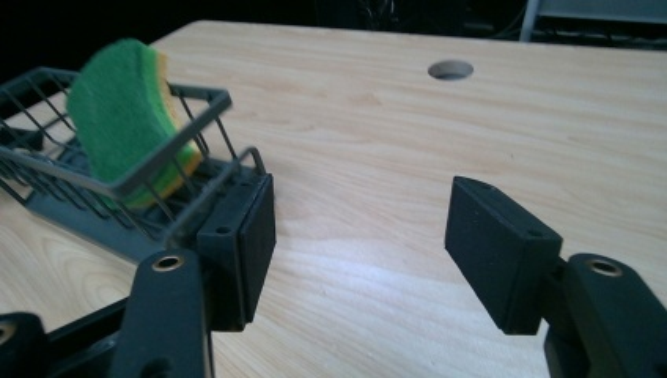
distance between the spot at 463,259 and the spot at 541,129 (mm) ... 263
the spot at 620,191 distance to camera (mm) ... 239
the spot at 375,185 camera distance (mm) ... 280
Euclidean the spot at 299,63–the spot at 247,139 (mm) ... 170
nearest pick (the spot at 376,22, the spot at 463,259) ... spot at 463,259
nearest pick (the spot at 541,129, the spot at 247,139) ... spot at 541,129
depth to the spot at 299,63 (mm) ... 469
